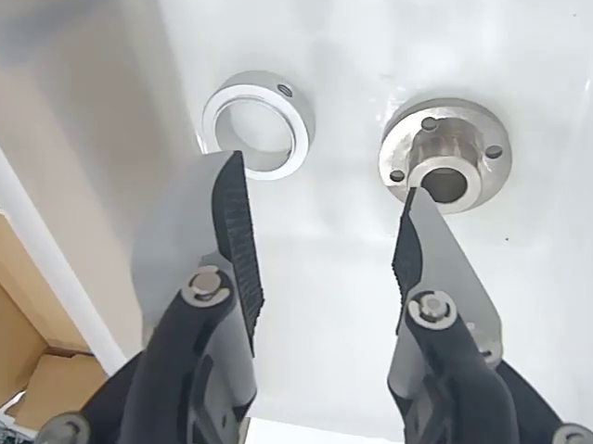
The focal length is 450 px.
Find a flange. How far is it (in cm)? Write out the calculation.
Position in the image: (448, 148)
Endpoints: (384, 136), (509, 172)
Span in the image = √((509 − 384)² + (172 − 136)²) = 130 px
Physical span ≈ 5.4 cm
Distance = focal length × physical span ÷ span in the image = 450 × 5.4 ÷ 130 = 18.7 cm
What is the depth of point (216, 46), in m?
0.189
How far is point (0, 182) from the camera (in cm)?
12.8
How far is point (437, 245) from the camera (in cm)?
10.7
